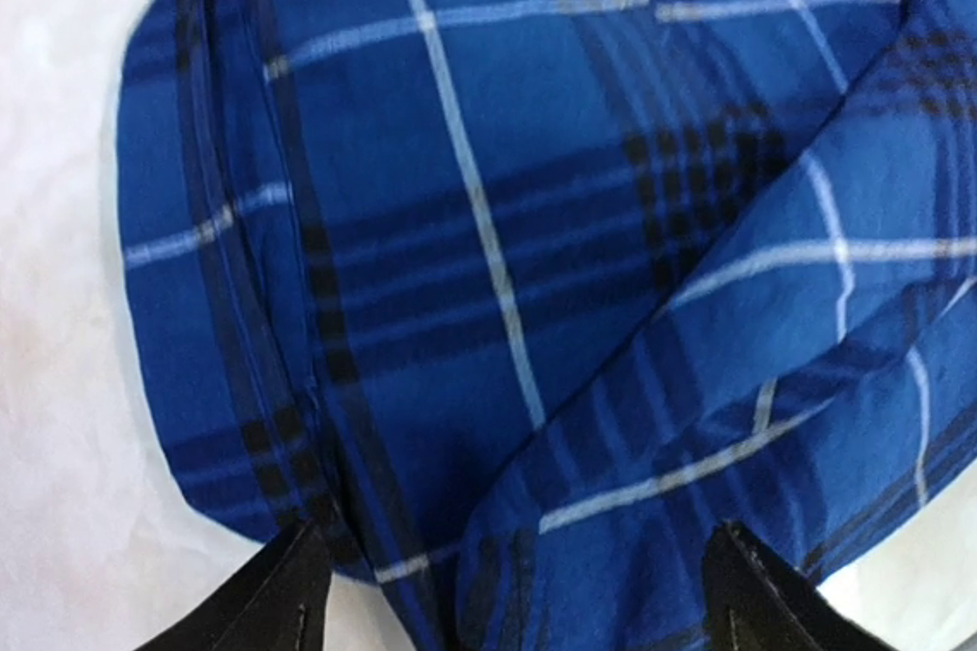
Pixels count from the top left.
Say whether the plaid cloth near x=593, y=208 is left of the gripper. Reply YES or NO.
NO
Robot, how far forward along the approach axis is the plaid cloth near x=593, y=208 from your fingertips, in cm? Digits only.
6.5
